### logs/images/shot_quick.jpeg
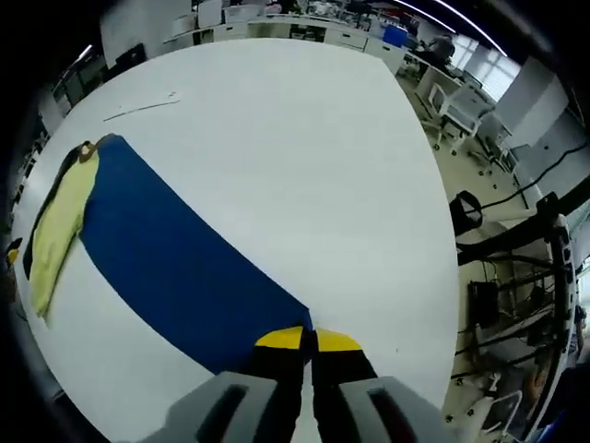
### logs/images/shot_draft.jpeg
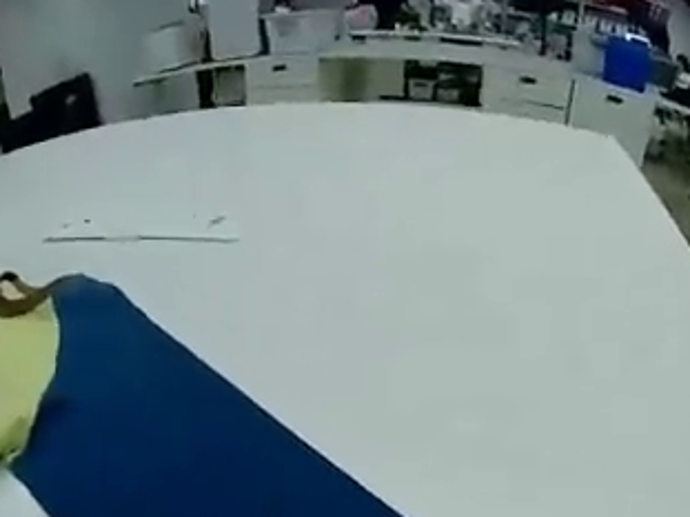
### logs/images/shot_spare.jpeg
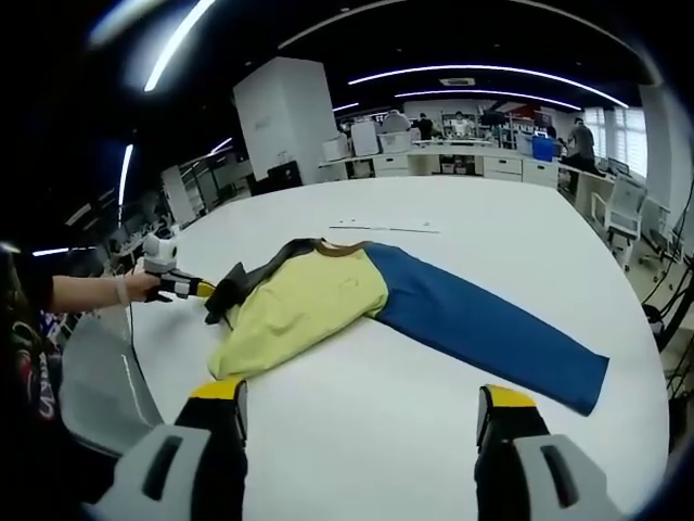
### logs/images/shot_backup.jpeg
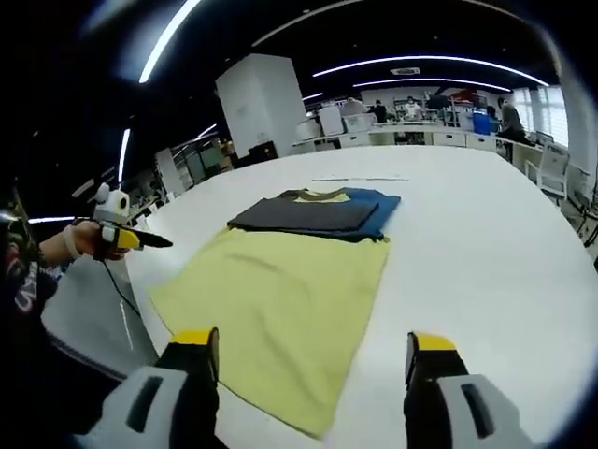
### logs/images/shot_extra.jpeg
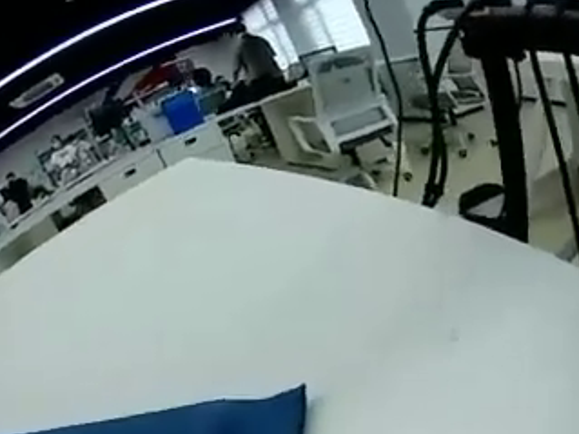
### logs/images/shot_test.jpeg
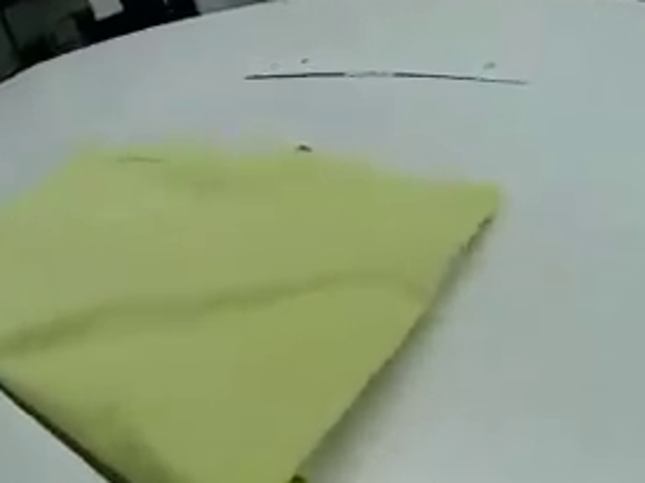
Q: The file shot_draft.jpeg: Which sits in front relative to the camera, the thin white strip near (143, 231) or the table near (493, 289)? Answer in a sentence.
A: The table is closer.
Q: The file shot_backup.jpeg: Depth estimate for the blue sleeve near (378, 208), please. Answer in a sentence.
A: It's 32.4 cm away.
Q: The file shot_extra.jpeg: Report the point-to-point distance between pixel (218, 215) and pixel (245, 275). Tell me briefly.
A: Straight line: 18.0 cm.
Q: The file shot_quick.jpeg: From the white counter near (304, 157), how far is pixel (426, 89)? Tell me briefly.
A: 322.6 cm or so.
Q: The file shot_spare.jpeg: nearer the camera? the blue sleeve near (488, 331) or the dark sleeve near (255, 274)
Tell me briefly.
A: Closer: the blue sleeve
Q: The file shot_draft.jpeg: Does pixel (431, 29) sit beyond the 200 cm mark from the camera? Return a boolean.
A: True
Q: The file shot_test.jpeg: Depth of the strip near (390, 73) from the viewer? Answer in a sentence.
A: It's roughly 43.5 cm from the lens.
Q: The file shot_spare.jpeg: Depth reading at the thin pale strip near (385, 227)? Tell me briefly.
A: About 53.3 cm from the camera.
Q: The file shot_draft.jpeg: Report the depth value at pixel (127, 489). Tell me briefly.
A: Looks like 19.8 cm.
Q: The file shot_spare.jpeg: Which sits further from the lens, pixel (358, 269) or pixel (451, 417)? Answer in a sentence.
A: It's pixel (358, 269).
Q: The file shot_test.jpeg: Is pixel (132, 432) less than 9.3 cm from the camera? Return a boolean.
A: False
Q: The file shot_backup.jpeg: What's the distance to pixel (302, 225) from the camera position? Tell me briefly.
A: Looks like 33.3 cm.
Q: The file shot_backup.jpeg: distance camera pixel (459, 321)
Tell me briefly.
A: Depth: 12.6 cm.
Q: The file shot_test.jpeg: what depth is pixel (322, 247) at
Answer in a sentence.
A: The depth is 20.8 cm.
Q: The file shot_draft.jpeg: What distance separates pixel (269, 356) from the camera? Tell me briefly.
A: 28.8 cm from the camera.
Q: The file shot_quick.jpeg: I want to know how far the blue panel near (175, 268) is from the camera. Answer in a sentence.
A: That's 13.0 cm.
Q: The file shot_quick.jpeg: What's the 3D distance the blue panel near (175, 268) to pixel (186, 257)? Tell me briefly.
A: Somewhere around 1.4 cm.
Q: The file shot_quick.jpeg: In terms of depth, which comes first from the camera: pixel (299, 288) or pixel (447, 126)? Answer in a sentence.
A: Pixel (299, 288) is closer.
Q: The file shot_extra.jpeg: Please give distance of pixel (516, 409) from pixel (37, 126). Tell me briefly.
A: Roughly 653.1 cm.
